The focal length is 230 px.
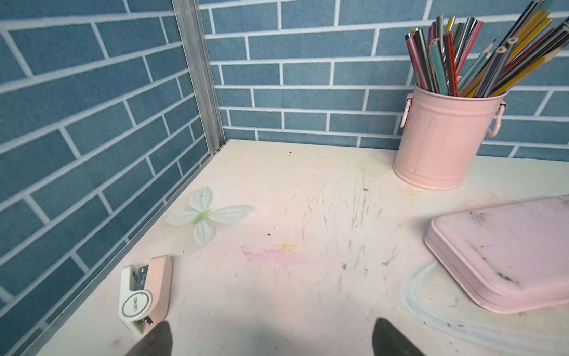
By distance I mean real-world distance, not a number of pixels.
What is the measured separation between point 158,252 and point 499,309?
33.8cm

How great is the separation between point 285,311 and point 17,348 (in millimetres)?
287

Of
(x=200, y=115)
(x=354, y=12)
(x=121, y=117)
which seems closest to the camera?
(x=121, y=117)

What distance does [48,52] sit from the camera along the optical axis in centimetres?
23.3

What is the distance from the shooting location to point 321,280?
22.8 centimetres

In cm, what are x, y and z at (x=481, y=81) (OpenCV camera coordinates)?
(20.2, -9.2, 26.1)

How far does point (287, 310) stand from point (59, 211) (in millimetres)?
275

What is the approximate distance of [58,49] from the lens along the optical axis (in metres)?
0.24

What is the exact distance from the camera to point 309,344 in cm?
18.1

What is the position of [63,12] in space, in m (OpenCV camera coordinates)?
(-0.238, -0.166, 0.247)

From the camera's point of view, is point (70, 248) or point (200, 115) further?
point (200, 115)

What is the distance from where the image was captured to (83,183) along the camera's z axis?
270 millimetres

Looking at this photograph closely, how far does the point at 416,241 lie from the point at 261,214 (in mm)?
187

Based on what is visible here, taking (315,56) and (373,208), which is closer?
(373,208)

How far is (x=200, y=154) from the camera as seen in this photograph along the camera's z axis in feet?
1.70

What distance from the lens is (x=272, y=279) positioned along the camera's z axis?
230mm

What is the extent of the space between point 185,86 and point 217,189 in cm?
22.3

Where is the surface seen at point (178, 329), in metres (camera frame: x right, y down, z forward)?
(-0.095, 0.127, 0.191)

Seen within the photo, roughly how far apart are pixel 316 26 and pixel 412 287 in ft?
1.26

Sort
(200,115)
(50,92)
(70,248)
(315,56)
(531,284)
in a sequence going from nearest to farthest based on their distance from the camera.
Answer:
(531,284) < (50,92) < (70,248) < (315,56) < (200,115)

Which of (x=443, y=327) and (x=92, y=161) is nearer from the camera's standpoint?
(x=443, y=327)

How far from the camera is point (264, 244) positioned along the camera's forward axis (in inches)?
10.49

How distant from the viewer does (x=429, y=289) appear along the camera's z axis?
0.716ft
